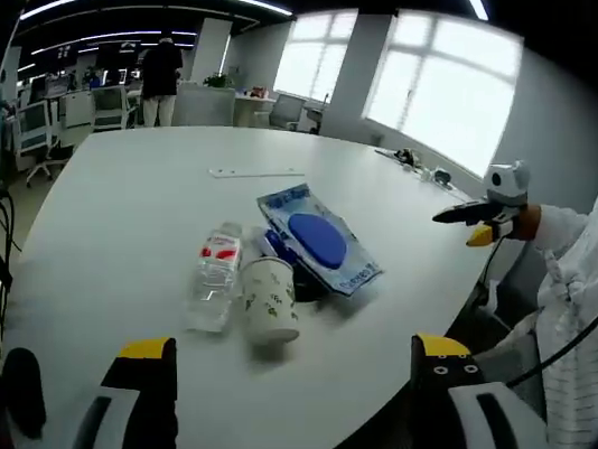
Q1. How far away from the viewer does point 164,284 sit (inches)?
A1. Depth: 10.4 in.

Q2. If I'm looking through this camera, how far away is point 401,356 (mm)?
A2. The camera is 263 mm from point 401,356.

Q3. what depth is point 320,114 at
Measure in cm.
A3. Estimated at 300.1 cm.

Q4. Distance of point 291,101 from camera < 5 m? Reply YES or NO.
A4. YES

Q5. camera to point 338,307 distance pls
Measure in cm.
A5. Its depth is about 31.7 cm.

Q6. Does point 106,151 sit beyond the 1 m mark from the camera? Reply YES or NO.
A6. NO

